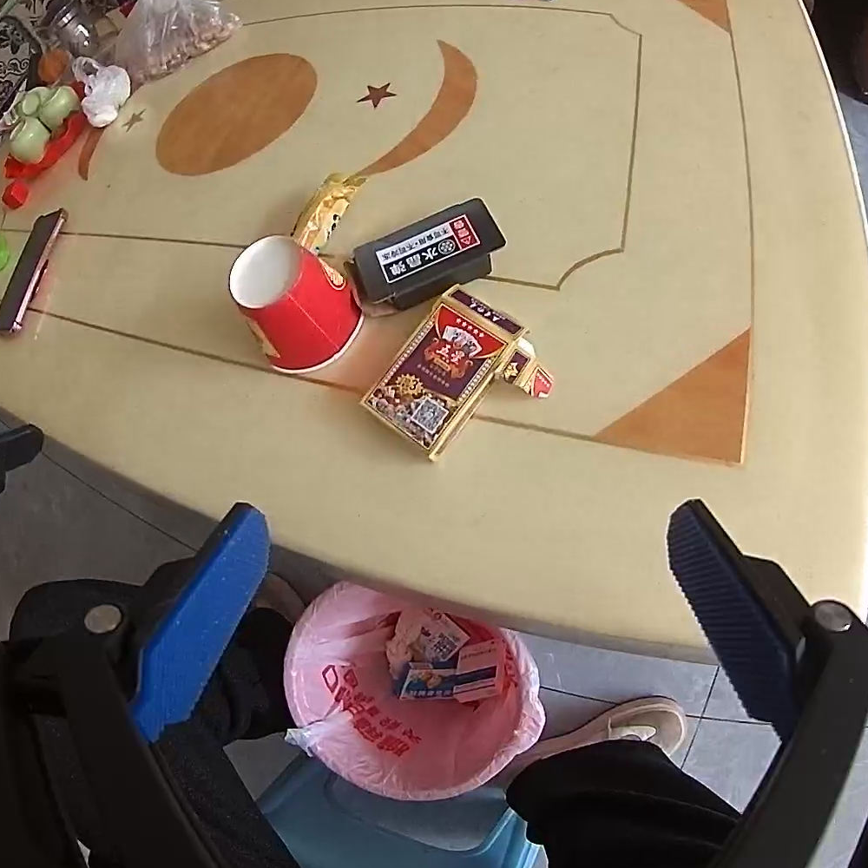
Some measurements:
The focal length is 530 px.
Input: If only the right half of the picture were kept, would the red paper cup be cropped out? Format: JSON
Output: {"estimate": "yes"}
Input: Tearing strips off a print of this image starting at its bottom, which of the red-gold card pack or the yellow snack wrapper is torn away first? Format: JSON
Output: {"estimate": "the red-gold card pack"}
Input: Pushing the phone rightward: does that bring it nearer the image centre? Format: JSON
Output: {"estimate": "yes"}
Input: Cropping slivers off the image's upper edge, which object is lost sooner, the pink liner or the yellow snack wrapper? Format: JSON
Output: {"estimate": "the yellow snack wrapper"}
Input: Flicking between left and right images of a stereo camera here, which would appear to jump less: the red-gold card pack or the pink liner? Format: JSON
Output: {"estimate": "the pink liner"}
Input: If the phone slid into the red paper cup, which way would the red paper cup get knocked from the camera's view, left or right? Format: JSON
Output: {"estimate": "right"}
